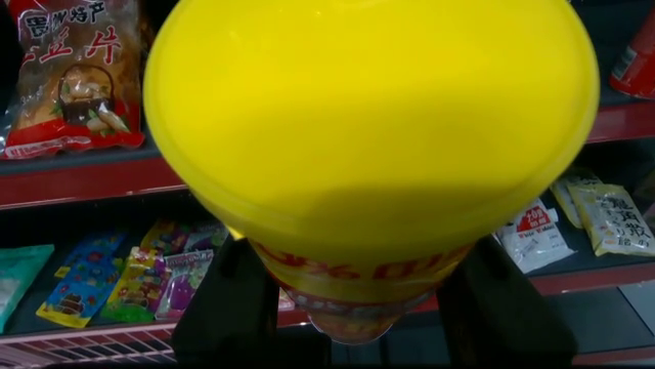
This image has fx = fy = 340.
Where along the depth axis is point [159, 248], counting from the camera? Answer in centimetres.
78.2
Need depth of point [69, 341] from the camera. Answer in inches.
18.3
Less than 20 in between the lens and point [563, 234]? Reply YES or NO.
NO.
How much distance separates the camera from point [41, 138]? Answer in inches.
15.6
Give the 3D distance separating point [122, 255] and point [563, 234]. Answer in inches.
40.1
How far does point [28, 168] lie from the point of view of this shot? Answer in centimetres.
39.1
